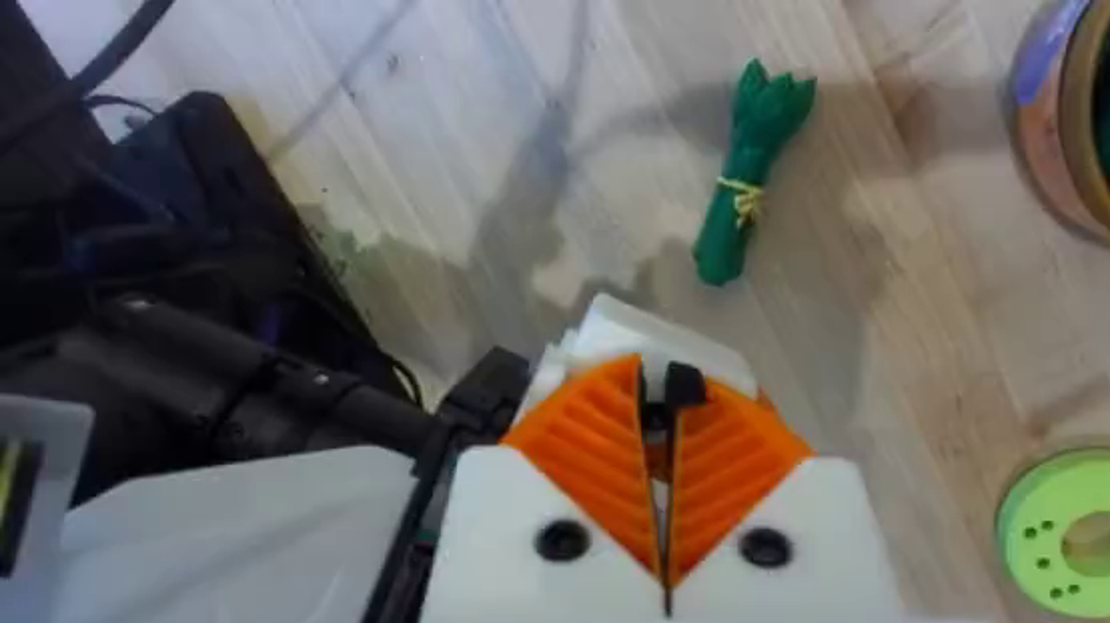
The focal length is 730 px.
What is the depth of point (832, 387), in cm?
37.8
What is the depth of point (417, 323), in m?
0.395
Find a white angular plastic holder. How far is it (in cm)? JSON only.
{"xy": [642, 329], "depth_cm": 20.1}
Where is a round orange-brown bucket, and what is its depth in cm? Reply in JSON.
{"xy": [1088, 167], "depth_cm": 24.5}
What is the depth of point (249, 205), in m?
0.377
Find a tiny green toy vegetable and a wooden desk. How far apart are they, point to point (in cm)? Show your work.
Tiny green toy vegetable: at (746, 169), depth ≈ 33.2 cm
Wooden desk: at (922, 361), depth ≈ 36.9 cm
Offset in the image plane ≈ 12.8 cm
Depth offset = 36.9 − 33.2 = 3.7 cm
Distance = √(offset in the image plane² + depth offset²) = √(12.8² + 3.7²) = 13.3 cm
